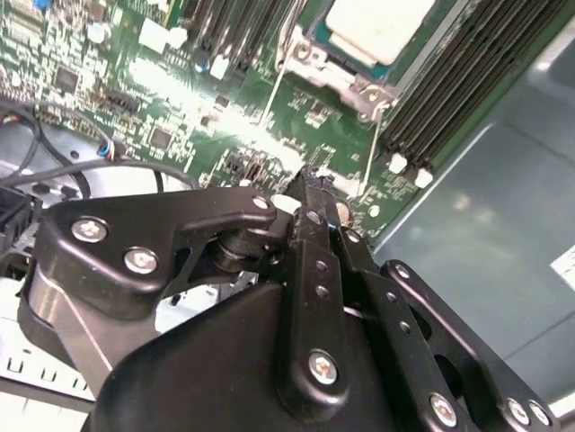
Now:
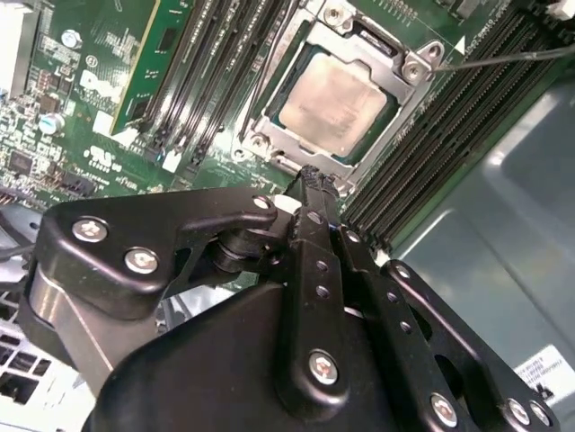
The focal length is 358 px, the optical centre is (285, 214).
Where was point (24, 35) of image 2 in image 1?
out of view
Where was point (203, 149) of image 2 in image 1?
[248, 59]
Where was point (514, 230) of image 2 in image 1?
[567, 123]
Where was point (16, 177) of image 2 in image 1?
[61, 96]
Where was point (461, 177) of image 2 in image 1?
[504, 90]
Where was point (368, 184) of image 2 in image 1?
[412, 97]
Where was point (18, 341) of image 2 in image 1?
hidden
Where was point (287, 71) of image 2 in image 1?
out of view
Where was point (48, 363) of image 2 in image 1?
hidden
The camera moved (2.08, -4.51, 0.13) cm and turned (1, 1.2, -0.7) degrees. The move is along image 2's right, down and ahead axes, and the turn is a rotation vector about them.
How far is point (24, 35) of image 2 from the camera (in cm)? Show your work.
In image 1: out of view, so can't triangulate
Depth by eye: about 15.6 cm
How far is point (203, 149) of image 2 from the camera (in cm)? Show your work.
In image 1: (248, 59)
Lens distortion: small
Corrected for the turn = (248, 59) rotated by (-1, -1.2, 0.7) degrees = (243, 66)
Shift in y = 66 - 149 = -83 px
Pixels from centre = 66 - 214 = -148 px
Depth = (focal length * move down - pixels from centre * move ahead) / shift = (358 * (-4.51) - (-148) * 0.13) / (-83) = (-1614.58 - (-19.24)) / (-83) = -1595.34 / (-83) = 19.2 cm
